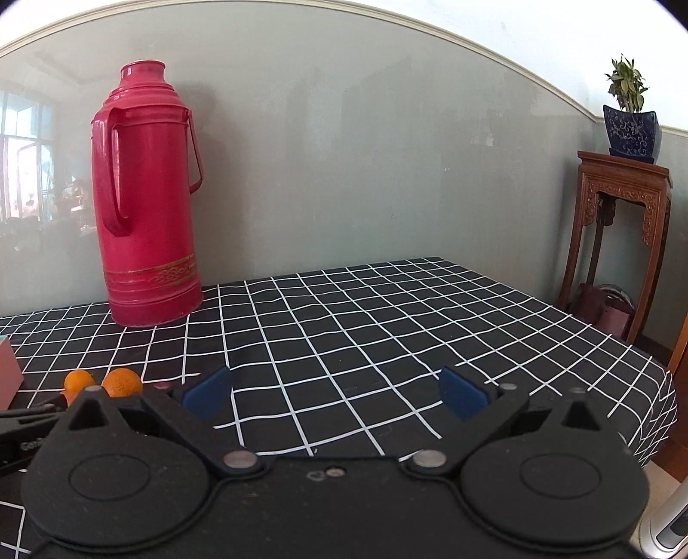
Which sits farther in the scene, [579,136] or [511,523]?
[579,136]

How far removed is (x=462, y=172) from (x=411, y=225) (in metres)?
0.19

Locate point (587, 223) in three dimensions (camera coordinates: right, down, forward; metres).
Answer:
(0.736, -0.198, 0.708)

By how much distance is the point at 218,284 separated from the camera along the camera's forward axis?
1.649 ft

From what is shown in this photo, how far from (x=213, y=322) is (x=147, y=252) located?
0.402ft

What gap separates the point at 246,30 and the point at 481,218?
663mm

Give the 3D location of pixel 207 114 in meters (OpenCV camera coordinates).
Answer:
(-0.209, -0.289, 0.433)

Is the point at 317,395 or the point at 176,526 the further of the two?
the point at 317,395

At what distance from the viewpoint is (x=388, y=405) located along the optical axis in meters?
0.25

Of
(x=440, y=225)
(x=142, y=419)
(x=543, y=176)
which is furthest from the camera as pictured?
(x=543, y=176)

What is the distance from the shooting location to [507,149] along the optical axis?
27.16 inches

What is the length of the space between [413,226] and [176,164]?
18.66 inches

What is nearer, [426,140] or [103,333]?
[103,333]

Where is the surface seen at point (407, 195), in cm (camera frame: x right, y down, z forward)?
(14.6, -19.6, 62.0)

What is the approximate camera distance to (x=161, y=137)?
309 mm

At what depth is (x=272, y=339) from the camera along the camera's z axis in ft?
1.14

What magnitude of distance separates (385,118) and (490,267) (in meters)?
0.48

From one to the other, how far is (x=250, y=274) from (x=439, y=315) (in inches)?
12.80

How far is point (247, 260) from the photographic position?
537 mm

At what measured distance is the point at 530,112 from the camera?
68.7 cm

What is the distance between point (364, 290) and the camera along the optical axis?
0.49 metres

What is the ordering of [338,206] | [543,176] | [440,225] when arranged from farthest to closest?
[543,176] → [440,225] → [338,206]

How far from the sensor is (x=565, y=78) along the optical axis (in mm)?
712
